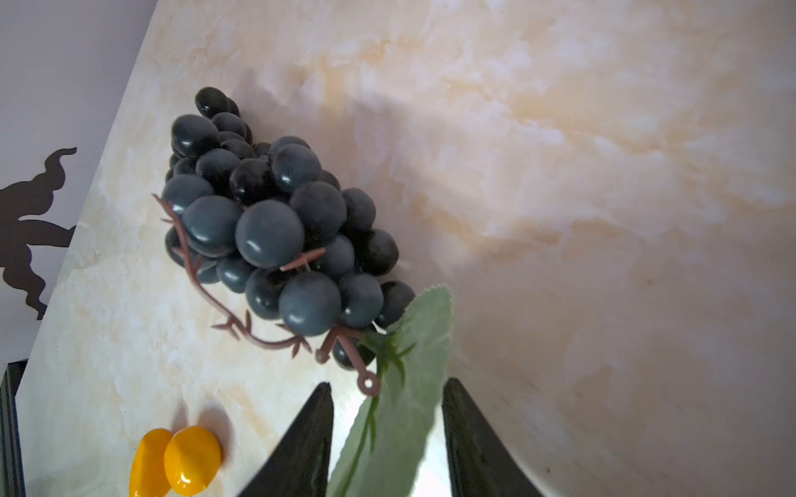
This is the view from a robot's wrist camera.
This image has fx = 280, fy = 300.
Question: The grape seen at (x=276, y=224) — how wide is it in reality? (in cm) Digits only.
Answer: 1.9

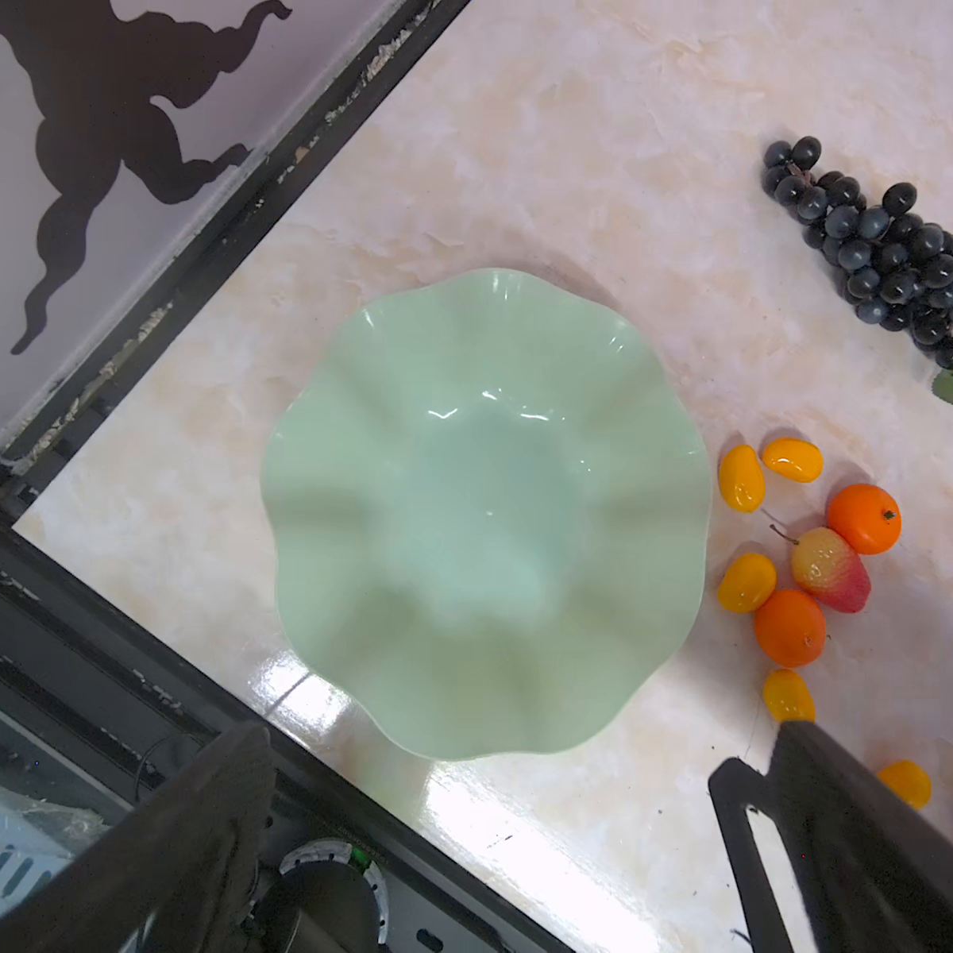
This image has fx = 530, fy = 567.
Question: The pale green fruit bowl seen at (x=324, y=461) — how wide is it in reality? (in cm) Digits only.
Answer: 23.2

